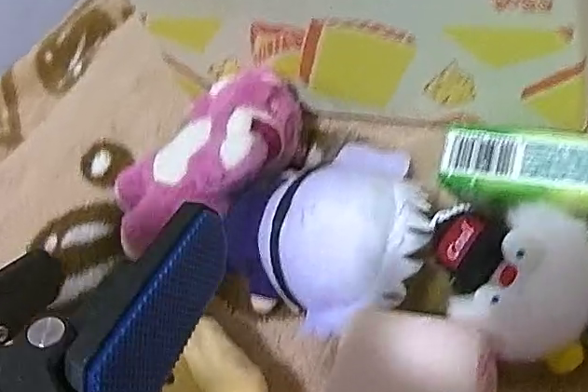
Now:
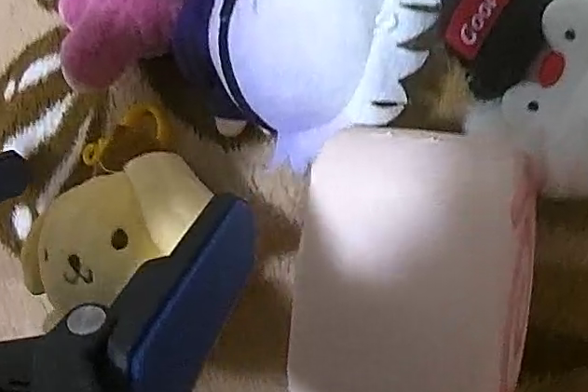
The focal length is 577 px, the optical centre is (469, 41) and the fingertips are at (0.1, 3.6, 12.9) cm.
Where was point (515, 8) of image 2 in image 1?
[485, 235]
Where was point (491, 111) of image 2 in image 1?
[466, 302]
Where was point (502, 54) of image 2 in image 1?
[475, 265]
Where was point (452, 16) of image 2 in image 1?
[442, 238]
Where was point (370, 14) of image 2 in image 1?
[384, 234]
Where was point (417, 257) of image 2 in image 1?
out of view
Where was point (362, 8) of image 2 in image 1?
[379, 229]
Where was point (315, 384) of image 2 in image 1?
out of view
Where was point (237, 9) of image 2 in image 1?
[287, 221]
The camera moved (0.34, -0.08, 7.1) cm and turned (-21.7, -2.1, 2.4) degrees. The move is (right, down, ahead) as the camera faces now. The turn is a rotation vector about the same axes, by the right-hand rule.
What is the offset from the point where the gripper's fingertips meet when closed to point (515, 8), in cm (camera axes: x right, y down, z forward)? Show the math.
In image 1: (485, 235)
Lens distortion: small
Without the rotation = (485, 235) rotated by (21.7, 2.1, -2.4) degrees = (508, 9)
Disparity in x = 508 - 515 = -7 px, too small to triangulate
Depth ≈ 13.5 cm
Right of the camera = (x - centre x) · depth / focal length = (515 - 469) · 13.5 / 577 = 1.1 cm
Down from the camera = (y - centre y) · depth / focal length = (8 - 41) · 13.5 / 577 = -0.8 cm
Offset = (right, down, depth) - fingertips = (1.1, -0.8, 13.5) - (0.1, 3.6, 12.9) = (1.0, -4.4, 0.6) cm
Between the fingers? no
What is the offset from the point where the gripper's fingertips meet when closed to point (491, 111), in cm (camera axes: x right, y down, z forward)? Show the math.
In image 1: (466, 302)
Lens distortion: too large to triangulate
Depth ≈ 14.1 cm
Right of the camera = (x - centre x) · depth / focal length = (491 - 469) · 14.1 / 577 = 0.5 cm
Down from the camera = (y - centre y) · depth / focal length = (111 - 41) · 14.1 / 577 = 1.7 cm
Offset = (right, down, depth) - fingertips = (0.5, 1.7, 14.1) - (0.1, 3.6, 12.9) = (0.4, -1.9, 1.2) cm
Between the fingers? no
